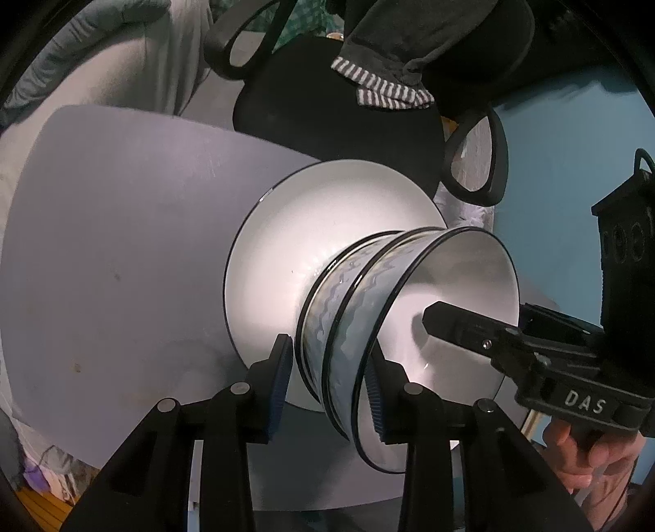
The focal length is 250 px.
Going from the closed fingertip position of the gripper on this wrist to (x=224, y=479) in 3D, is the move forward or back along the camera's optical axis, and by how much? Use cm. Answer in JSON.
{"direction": "back", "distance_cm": 9.0}

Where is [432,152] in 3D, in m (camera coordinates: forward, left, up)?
(0.466, -0.233, 0.268)

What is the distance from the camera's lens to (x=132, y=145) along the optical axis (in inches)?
4.62

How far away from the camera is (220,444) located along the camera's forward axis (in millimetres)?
51

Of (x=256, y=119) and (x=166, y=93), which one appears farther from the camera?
(x=166, y=93)

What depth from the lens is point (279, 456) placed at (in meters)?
0.159

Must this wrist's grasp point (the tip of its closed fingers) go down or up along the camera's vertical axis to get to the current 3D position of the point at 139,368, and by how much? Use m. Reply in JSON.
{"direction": "down", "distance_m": 0.028}

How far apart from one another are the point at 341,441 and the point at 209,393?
113mm

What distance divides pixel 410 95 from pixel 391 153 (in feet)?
0.526

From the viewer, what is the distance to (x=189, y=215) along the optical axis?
0.138 meters

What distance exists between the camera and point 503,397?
0.256 m

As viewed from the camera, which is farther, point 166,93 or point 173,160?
point 166,93

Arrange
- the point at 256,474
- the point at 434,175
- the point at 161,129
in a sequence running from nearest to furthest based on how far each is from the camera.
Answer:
the point at 161,129 → the point at 256,474 → the point at 434,175

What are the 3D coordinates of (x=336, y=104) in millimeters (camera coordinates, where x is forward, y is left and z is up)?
(389, -19, 317)

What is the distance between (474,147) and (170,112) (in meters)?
1.105

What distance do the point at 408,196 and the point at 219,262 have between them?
0.121m

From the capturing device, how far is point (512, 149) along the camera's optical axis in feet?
1.861

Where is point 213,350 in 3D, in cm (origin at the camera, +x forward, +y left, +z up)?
(14.4, 7.2, -4.8)

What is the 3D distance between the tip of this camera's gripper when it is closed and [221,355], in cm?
7.1

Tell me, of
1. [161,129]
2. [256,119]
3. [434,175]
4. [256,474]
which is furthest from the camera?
[434,175]

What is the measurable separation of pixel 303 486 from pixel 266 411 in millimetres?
174

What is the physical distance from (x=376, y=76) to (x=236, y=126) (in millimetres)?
309

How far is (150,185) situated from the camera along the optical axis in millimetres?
126

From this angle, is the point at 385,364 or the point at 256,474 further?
the point at 256,474

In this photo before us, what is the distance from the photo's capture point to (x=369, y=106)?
0.413 metres

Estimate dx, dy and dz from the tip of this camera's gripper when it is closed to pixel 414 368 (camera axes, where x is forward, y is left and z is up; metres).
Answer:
(0.021, -0.059, -0.028)

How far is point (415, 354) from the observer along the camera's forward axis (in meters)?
0.153
